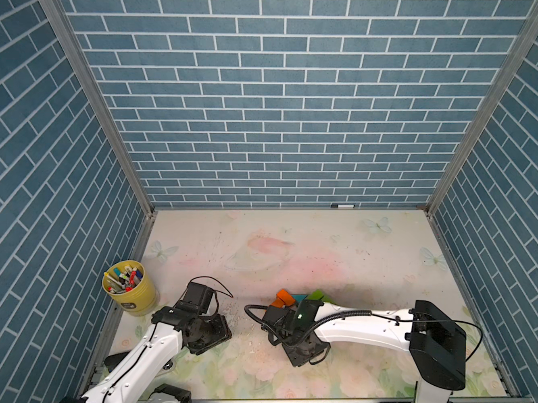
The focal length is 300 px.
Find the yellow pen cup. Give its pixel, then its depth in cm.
(127, 283), 90.0 cm
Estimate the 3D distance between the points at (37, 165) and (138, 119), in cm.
36.5
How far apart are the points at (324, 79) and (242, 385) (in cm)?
90.2
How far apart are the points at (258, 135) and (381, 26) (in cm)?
45.9
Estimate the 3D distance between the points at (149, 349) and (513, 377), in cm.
98.6
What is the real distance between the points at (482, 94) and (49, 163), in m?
1.23
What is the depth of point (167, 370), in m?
0.82
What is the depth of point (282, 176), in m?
1.15
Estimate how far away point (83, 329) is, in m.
0.86
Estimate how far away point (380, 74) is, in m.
0.86
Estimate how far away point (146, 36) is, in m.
0.79
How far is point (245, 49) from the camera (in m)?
0.81
